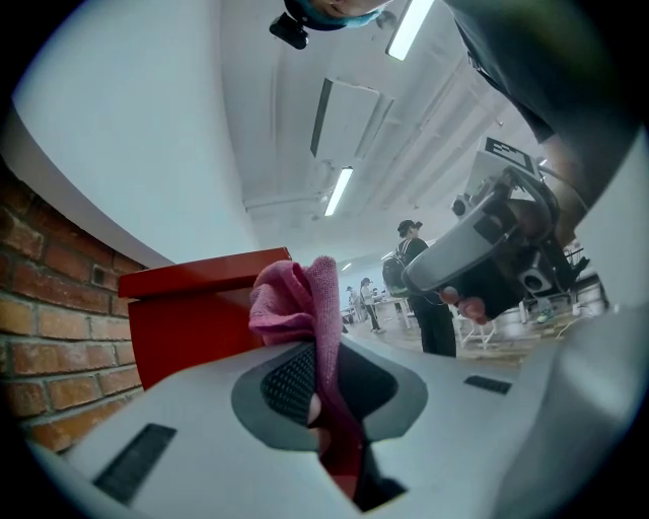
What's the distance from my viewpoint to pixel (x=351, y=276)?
4254 millimetres
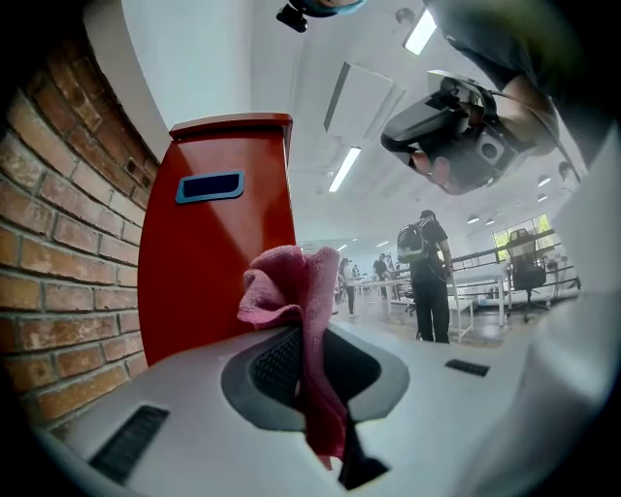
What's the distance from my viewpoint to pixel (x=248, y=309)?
97 millimetres
